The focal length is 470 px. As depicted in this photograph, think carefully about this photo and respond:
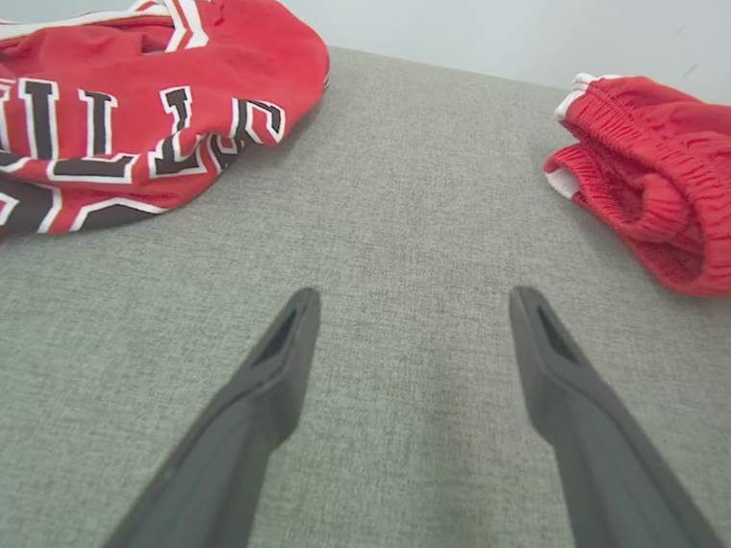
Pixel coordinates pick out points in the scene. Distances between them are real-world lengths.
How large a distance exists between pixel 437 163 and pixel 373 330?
0.112 metres

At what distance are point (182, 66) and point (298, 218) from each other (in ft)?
0.317

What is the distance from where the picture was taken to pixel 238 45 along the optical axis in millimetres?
256

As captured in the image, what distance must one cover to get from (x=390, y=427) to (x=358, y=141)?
15.9 cm

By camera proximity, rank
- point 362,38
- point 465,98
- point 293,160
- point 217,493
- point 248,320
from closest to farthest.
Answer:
point 217,493, point 248,320, point 293,160, point 465,98, point 362,38

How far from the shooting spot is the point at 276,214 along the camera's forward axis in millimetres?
200

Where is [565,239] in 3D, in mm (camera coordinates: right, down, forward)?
(89, -15, 200)

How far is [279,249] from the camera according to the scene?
0.613 feet

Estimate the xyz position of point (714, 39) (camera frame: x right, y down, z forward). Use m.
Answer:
(0.381, -0.258, 0.472)

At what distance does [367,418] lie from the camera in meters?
0.142

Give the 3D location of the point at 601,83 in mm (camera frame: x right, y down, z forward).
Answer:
(108, -87, 204)

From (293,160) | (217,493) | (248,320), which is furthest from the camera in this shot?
(293,160)

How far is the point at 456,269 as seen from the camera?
18.3 centimetres

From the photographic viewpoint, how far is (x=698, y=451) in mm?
137

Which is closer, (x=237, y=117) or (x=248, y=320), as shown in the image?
(x=248, y=320)

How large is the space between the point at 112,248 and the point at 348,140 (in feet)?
0.408

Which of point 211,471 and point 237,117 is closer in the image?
point 211,471

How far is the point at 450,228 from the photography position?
7.88 inches

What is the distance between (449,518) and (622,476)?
0.076 m

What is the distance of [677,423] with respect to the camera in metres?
0.143

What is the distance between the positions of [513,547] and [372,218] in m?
0.133

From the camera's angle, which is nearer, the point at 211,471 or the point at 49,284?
the point at 211,471

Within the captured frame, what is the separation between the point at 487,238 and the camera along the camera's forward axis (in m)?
0.197
